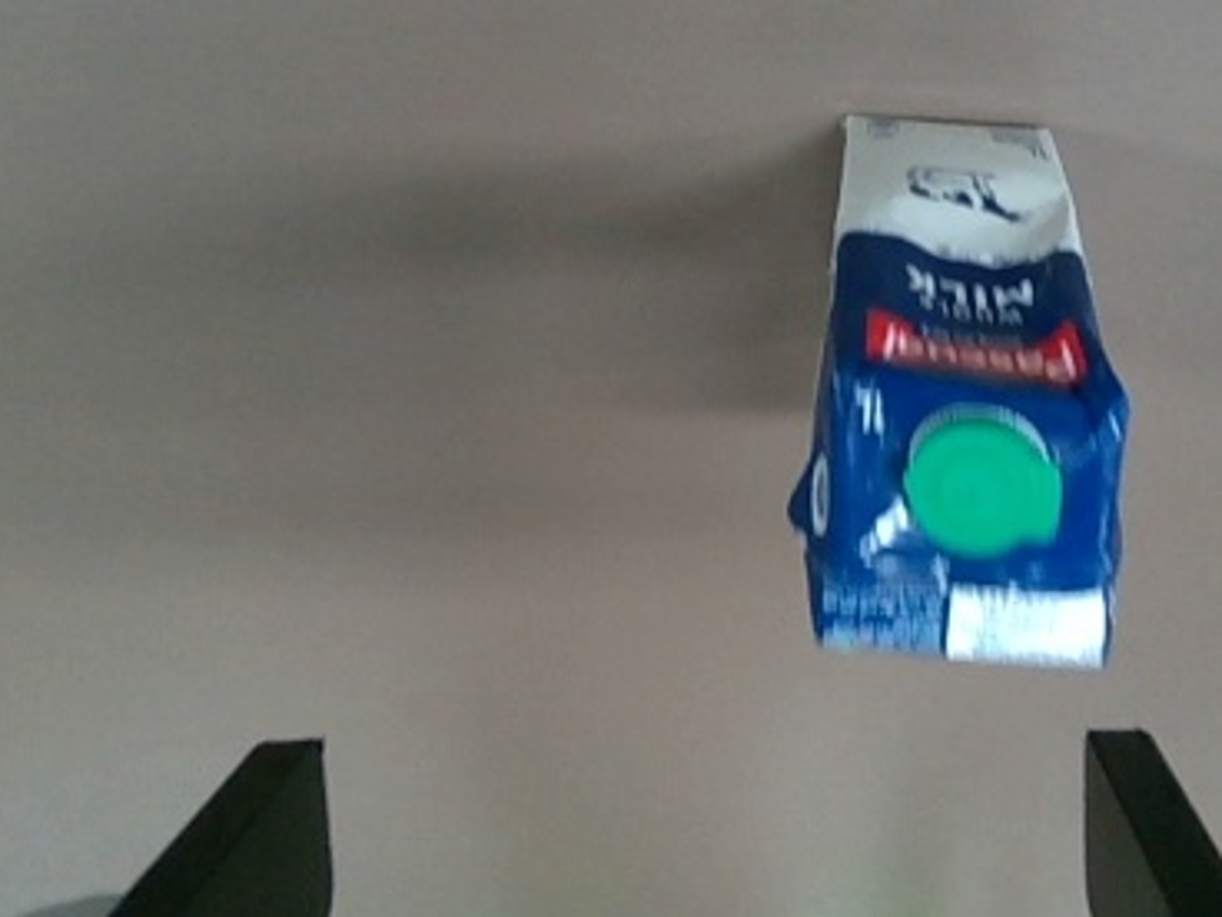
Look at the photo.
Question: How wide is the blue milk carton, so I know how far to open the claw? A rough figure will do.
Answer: approx. 7 cm

